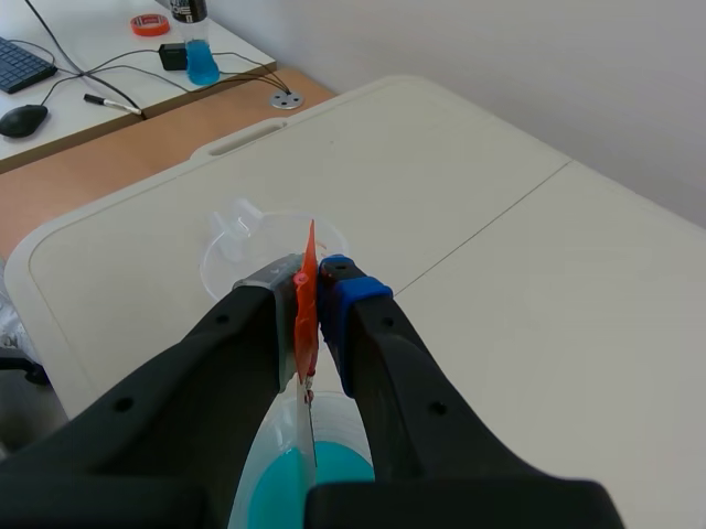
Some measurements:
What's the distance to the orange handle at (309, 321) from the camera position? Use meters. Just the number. 0.117
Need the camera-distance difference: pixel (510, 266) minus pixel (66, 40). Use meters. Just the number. -0.649
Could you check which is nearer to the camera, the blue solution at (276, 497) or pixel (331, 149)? blue solution at (276, 497)
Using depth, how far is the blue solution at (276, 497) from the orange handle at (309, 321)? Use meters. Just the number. 0.186
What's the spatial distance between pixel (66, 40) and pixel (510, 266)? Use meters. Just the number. 1.216
